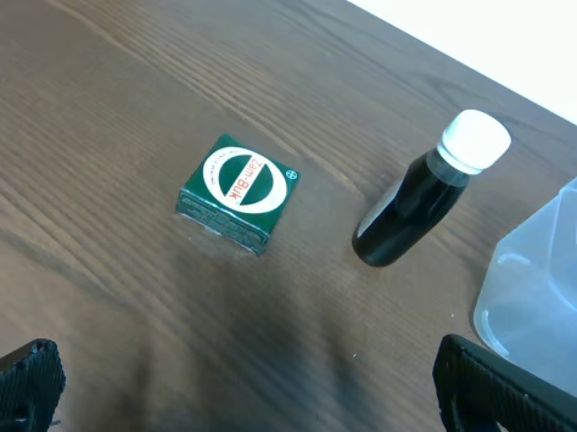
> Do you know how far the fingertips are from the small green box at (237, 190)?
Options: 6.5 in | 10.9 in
6.5 in
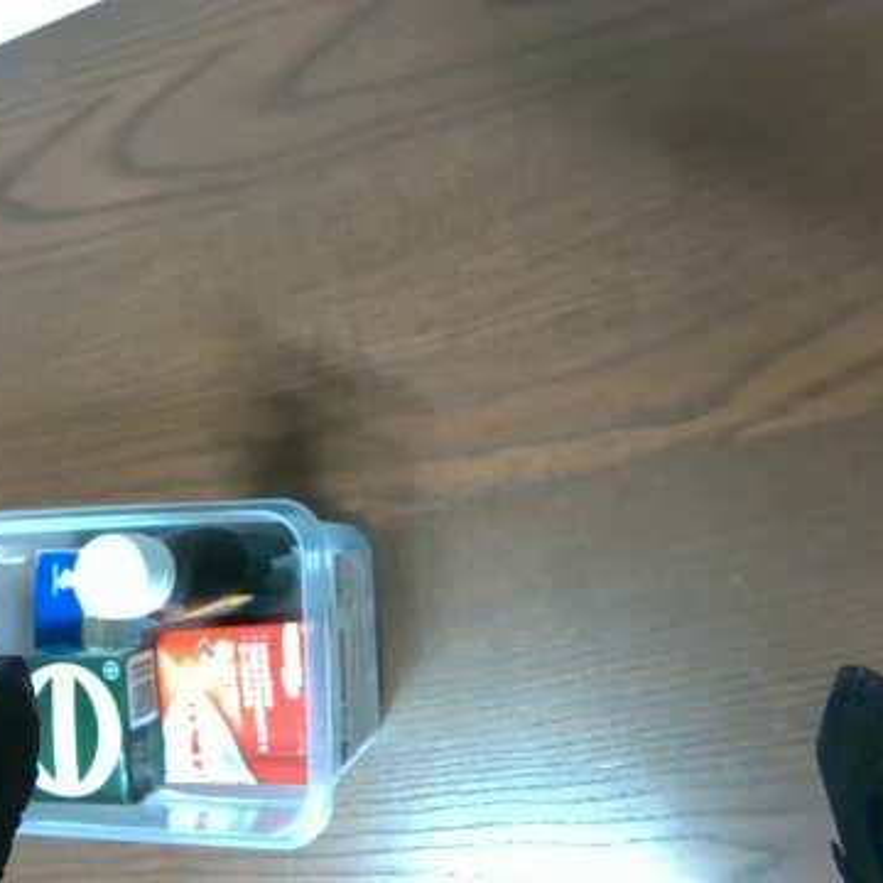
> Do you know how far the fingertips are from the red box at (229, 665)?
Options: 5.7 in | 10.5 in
10.5 in
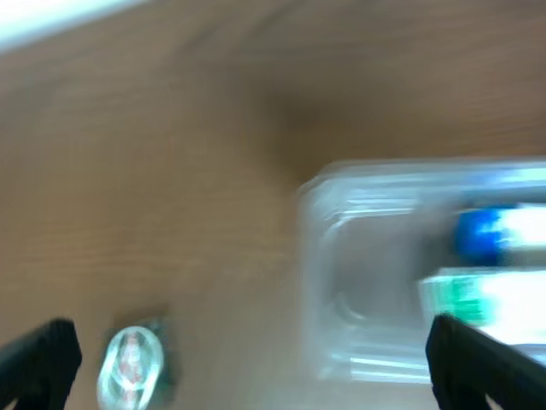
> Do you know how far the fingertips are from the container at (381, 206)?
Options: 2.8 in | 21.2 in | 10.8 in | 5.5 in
10.8 in
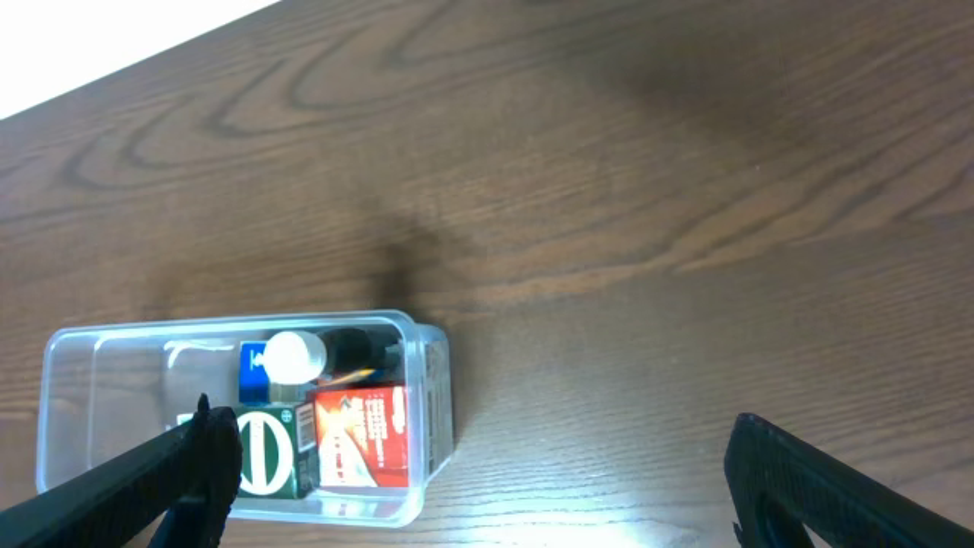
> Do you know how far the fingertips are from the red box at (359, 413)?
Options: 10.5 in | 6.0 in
10.5 in
